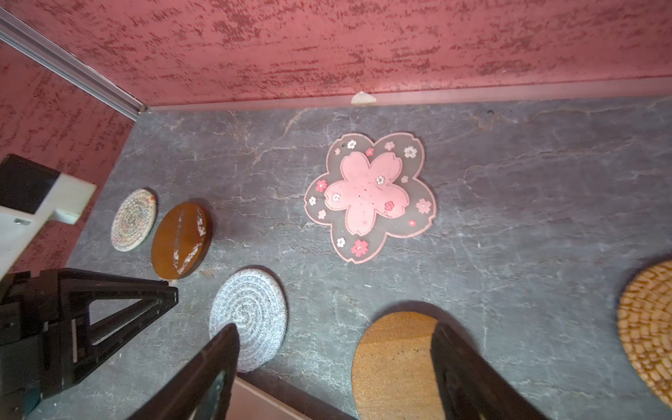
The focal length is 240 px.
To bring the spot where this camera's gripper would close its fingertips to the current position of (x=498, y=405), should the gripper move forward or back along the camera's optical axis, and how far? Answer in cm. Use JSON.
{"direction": "back", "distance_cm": 3.6}

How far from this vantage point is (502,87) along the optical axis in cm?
26.7

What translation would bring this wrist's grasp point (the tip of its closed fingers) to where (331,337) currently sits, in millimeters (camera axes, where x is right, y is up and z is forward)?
(0, -78, 150)

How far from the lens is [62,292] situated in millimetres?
156

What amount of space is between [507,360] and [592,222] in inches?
5.10

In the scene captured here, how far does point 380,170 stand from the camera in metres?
0.281

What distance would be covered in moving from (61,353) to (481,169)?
36.6 cm

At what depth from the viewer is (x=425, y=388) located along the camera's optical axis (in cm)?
19.7

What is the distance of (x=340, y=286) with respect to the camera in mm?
258

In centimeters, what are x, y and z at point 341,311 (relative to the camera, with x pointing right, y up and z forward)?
(1.1, -10.5, 24.9)

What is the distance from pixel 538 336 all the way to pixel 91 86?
804mm

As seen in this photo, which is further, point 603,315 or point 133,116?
point 133,116

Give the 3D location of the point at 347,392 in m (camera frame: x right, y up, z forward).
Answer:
(0.015, -0.167, 0.226)

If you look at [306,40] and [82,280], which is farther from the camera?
[306,40]

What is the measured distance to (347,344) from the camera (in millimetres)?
238

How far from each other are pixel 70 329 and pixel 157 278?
22.2 cm

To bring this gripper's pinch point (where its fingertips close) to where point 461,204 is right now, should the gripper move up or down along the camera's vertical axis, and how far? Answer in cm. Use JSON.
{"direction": "up", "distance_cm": 5.1}

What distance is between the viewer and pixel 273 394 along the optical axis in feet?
0.814

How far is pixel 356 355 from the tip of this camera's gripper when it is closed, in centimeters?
15.2

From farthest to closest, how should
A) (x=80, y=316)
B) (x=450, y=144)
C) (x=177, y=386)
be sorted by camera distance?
(x=450, y=144), (x=80, y=316), (x=177, y=386)

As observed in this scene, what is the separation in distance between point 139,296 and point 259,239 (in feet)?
0.449

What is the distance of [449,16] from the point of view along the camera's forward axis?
8.83 inches

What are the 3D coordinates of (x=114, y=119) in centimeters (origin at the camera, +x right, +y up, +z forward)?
(-50.7, 18.8, 55.1)

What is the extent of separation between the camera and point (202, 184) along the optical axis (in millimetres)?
388

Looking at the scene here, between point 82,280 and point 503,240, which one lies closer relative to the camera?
point 82,280

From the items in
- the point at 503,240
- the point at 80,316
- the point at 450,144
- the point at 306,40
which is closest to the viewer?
the point at 80,316

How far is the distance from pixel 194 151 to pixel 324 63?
0.897 ft
